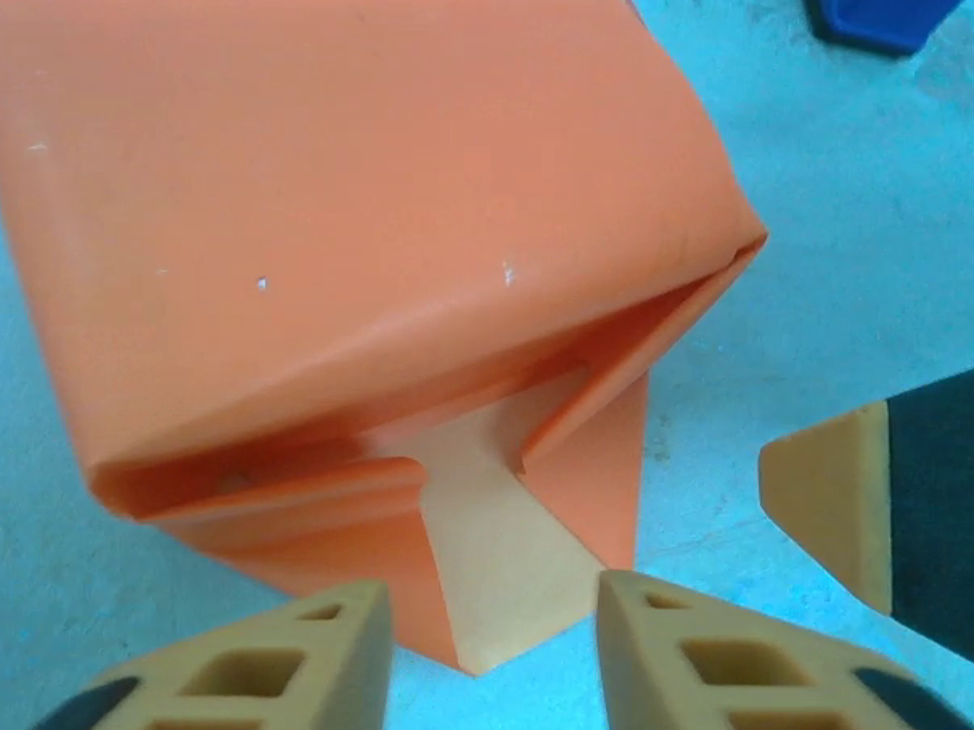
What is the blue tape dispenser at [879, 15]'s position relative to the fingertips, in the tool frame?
18.4 centimeters right / 9.5 centimeters up / 26.9 centimeters forward
